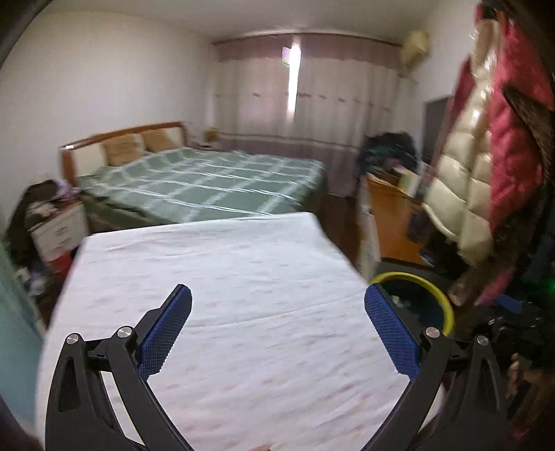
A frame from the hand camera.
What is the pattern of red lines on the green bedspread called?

The lines are white, not red.

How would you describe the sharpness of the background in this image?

Somewhat soft and blurry.

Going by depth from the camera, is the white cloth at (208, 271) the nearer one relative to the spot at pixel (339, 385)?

No

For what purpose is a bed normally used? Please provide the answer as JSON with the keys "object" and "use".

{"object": "bed", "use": "sleeping or resting"}

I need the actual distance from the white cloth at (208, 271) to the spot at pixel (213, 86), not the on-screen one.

12.1 feet

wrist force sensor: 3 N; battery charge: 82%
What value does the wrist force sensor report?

3 N

